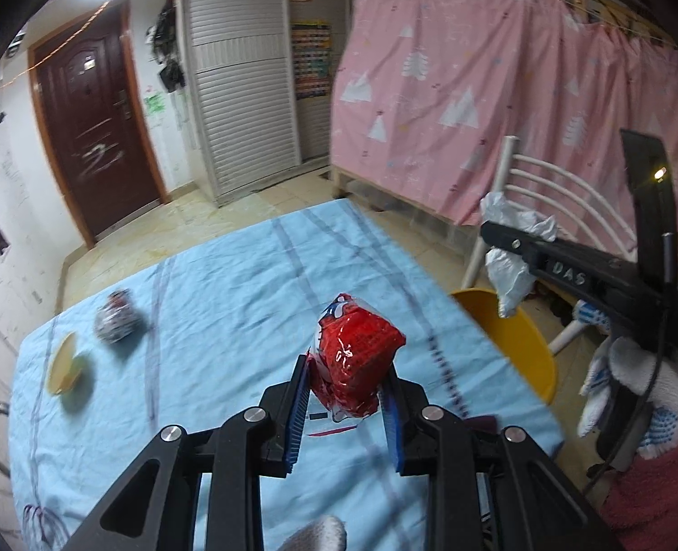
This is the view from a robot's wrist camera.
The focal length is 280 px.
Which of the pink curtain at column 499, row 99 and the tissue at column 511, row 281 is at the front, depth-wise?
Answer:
tissue
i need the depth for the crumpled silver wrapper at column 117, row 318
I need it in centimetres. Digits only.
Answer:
20.8
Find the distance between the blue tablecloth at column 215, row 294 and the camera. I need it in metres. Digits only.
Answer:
0.265
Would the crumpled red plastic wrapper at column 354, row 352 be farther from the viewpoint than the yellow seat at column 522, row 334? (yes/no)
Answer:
no
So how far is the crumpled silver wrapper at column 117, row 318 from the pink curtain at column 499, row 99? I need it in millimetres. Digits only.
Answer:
1350
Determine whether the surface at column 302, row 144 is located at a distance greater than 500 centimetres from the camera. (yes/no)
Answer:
no
